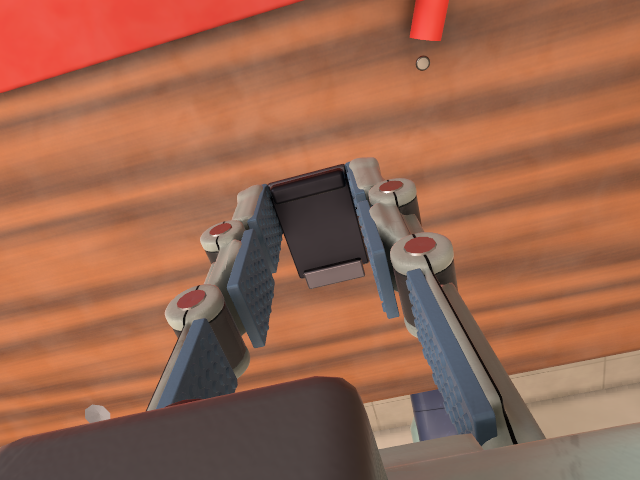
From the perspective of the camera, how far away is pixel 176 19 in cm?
30.8

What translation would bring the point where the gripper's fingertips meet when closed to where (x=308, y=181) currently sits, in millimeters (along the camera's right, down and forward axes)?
(-2, -16, 6)

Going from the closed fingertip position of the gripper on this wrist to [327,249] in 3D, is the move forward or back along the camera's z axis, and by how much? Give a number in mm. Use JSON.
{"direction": "forward", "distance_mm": 25}

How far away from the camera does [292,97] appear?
0.34 meters

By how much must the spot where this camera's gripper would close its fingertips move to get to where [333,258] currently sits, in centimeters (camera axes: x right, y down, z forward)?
(0.9, 1.6, 2.8)

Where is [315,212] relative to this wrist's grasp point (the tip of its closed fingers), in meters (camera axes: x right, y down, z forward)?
(0.001, -0.004, 0.015)

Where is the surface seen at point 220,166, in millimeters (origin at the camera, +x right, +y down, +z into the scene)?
(-83, -61, 368)

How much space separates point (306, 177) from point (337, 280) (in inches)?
2.03

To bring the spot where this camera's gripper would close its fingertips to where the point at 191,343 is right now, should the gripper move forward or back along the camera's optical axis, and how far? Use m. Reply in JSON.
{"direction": "back", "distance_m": 0.066}

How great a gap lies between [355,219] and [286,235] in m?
0.03

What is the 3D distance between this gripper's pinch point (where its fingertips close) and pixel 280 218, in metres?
0.02

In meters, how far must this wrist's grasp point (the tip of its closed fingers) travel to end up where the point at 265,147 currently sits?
0.20

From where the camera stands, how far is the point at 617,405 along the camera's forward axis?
149.8cm

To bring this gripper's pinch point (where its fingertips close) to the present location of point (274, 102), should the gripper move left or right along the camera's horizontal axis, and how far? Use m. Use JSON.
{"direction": "left", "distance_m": 0.033}

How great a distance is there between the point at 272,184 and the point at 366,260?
0.180ft

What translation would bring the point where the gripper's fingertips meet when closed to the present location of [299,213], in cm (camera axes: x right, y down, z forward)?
(-0.6, -0.4, 1.5)

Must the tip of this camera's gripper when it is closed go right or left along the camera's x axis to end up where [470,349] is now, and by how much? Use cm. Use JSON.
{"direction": "right", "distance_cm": 3.0}

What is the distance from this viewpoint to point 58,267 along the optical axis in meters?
0.41

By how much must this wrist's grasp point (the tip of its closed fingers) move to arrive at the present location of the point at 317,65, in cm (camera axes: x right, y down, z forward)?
(0.1, -12.3, 15.8)

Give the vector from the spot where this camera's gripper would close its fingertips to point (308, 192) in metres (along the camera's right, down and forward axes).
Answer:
(-0.002, -0.012, 0.008)
